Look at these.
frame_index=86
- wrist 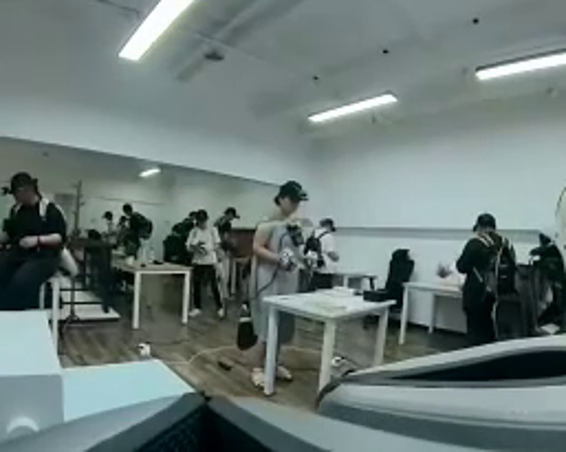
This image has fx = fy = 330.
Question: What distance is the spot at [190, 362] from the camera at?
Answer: 2.73 m

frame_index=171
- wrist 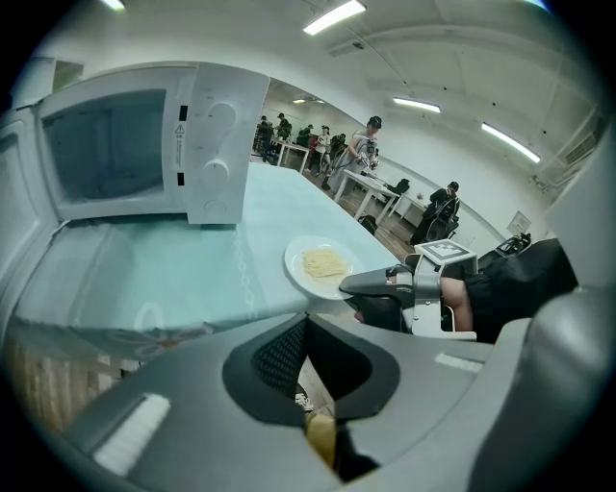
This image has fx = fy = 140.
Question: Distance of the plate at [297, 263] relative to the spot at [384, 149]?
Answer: 5.61 m

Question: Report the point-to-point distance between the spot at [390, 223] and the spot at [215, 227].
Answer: 3.76 m

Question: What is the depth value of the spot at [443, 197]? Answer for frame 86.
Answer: 4.65 m

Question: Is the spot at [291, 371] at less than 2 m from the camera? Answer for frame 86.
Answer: no

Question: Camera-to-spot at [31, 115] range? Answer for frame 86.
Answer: 2.93 m

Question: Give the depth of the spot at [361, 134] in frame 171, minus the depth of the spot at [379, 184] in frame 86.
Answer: -3.51 m

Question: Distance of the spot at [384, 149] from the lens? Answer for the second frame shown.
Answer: 4.05 m

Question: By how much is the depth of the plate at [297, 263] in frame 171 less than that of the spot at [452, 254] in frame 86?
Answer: 4.28 m

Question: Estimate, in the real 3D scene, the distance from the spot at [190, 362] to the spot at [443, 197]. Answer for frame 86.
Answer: 3.97 m

